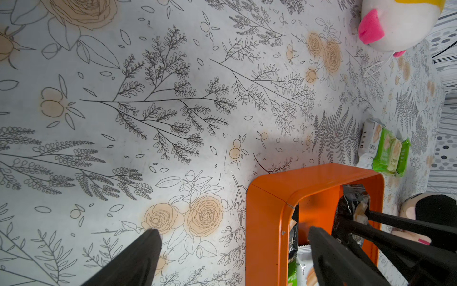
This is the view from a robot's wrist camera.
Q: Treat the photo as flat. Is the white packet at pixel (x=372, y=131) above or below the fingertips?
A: Above.
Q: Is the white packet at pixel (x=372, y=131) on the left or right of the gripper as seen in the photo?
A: Right.
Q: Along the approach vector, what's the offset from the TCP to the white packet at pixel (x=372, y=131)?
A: 19.4 centimetres.
